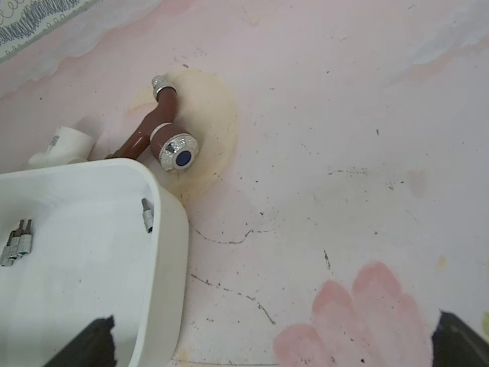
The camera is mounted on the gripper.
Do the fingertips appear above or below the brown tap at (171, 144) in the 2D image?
In the 2D image, the fingertips are below the brown tap at (171, 144).
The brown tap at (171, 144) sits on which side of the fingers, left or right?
Confirmed: left.
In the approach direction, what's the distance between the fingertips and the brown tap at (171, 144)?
20.1cm along the approach axis.
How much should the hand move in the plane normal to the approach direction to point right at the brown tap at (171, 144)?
The gripper should go 8.8cm left and 4.8cm down.
